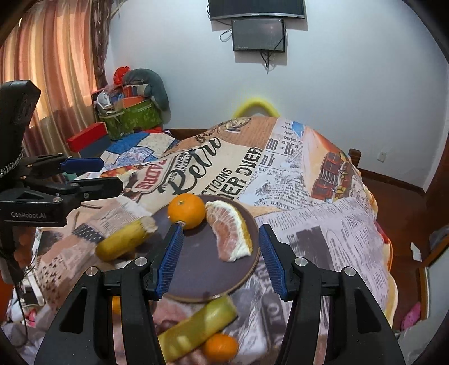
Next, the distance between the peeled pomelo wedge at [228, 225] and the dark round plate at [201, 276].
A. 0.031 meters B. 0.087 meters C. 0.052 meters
B

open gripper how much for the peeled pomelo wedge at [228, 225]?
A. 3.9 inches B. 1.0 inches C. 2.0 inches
C

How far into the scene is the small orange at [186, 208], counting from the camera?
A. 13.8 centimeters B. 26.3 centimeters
B

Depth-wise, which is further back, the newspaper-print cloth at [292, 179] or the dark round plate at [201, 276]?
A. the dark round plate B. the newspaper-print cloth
B

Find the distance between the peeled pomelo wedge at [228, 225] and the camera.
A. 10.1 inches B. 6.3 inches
A

